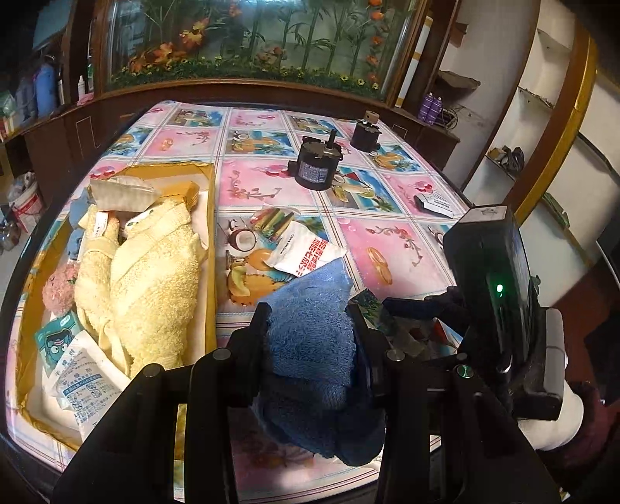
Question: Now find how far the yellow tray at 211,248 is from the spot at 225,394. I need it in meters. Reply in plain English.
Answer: Roughly 0.125 m.

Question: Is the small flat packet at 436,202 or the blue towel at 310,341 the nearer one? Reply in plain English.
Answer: The blue towel, by the look of it.

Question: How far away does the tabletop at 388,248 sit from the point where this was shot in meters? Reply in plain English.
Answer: I'd estimate 0.291 m.

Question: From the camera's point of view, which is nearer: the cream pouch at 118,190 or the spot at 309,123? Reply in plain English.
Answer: The cream pouch at 118,190 is in front.

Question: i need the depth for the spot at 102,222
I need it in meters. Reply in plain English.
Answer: It's roughly 0.156 m from the lens.

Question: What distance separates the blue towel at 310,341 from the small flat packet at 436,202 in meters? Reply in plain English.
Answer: About 0.370 m apart.

